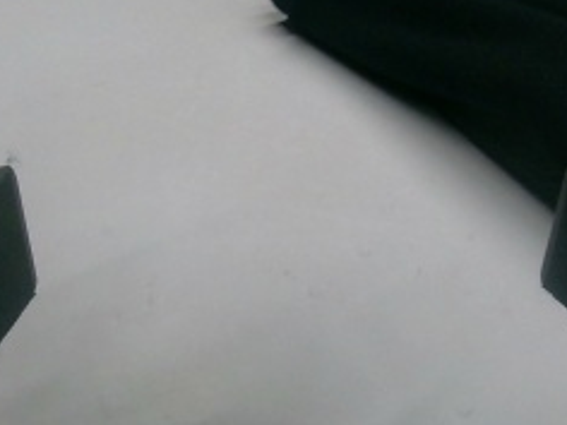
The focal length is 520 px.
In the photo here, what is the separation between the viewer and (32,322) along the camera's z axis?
0.441 feet

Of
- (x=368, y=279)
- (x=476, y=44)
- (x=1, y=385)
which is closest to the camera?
(x=1, y=385)

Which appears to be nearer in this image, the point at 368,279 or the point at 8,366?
the point at 8,366

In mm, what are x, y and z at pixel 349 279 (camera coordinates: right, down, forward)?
(20, 21, 160)

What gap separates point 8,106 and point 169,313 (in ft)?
0.36

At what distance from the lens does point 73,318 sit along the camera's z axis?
137 millimetres

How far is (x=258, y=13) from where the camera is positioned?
0.26 m

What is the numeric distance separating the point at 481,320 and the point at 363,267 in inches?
1.48

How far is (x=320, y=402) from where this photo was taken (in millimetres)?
132

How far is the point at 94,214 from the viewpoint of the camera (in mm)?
162

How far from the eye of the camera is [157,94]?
206 mm

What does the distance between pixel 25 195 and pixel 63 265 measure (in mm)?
32

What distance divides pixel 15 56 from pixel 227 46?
90 mm

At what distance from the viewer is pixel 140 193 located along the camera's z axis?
0.17 m

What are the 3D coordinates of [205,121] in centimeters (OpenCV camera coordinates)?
(-3.0, -3.5, 20.0)

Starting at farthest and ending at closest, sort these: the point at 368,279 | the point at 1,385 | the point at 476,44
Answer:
the point at 476,44 → the point at 368,279 → the point at 1,385

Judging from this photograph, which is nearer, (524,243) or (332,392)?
(332,392)

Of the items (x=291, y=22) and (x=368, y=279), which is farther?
(x=291, y=22)

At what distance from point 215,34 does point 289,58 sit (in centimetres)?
3.7

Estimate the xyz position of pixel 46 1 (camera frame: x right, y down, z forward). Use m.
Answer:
(-0.113, -0.101, 0.242)

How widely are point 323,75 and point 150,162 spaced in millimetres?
93

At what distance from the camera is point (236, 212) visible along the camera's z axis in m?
0.17

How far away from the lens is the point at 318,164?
0.632 feet
